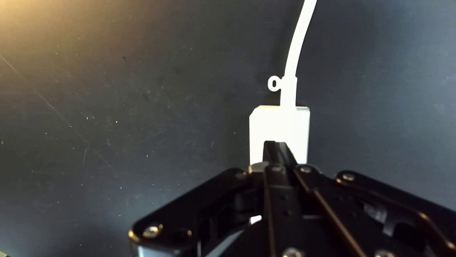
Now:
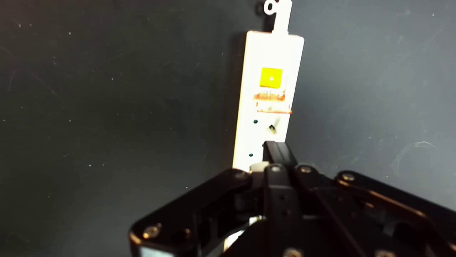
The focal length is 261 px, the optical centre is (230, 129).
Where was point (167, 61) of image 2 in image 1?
[187, 140]
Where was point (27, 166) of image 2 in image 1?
[96, 221]
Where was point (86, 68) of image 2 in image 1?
[129, 147]
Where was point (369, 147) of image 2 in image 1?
hidden
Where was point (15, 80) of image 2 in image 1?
[86, 156]
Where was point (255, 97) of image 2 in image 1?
hidden
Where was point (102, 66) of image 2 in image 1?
[139, 145]
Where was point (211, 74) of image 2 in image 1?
[226, 151]
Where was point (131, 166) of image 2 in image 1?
hidden
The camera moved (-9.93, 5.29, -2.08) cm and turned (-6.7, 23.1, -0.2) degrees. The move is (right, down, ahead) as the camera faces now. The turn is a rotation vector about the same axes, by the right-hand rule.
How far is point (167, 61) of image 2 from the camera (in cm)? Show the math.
In image 1: (187, 140)
Lens distortion: small
With the camera's turn undone = (187, 140) rotated by (6.7, -23.1, 0.2) degrees = (64, 108)
Disparity in x = 64 - 167 = -103 px
Pixels from centre = 64 - 230 = -166 px
Depth = (focal length * move right - pixels from centre * move ahead) / disparity = (261 * (-9.93) - (-166) * (-2.08)) / (-103) = (-2591.73 - 345.28) / (-103) = -2937.01 / (-103) = 28.5 cm
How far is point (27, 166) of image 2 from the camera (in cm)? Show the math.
In image 1: (96, 221)
Lens distortion: small
With the camera's turn undone = (96, 221) rotated by (6.7, -23.1, 0.2) degrees = (-73, 214)
Disparity in x = -73 - 27 = -100 px
Pixels from centre = -73 - 230 = -303 px
Depth = (focal length * move right - pixels from centre * move ahead) / disparity = (261 * (-9.93) - (-303) * (-2.08)) / (-100) = (-2591.73 - 630.24) / (-100) = -3221.97 / (-100) = 32.2 cm
